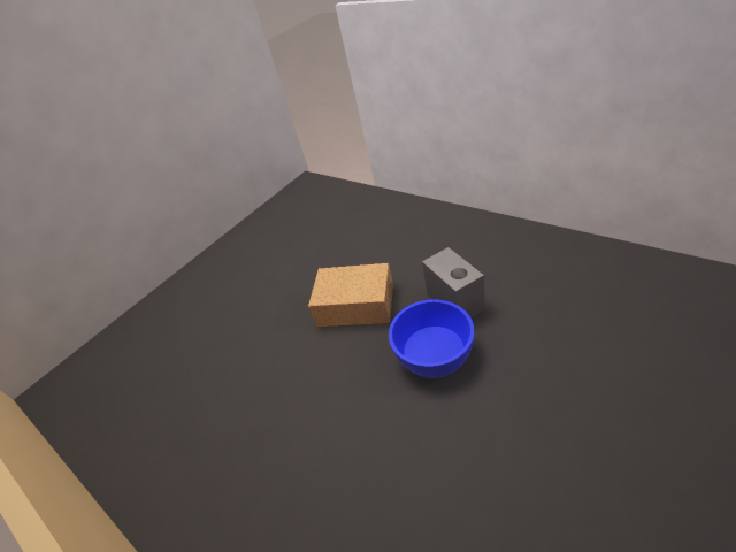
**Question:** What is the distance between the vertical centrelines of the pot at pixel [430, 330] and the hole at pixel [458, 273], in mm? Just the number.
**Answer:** 97

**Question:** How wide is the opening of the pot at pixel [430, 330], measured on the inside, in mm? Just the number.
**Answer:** 108

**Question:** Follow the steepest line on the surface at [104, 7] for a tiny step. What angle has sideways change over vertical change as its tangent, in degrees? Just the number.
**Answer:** 0

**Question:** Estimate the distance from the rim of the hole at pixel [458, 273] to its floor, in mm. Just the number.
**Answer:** 19

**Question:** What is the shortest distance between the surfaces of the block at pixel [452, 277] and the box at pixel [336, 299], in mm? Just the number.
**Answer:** 59

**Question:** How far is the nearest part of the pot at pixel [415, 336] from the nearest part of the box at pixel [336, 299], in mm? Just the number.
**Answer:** 34

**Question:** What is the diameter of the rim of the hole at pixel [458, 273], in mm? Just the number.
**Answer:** 25

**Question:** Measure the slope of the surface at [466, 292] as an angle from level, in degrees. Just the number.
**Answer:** 89

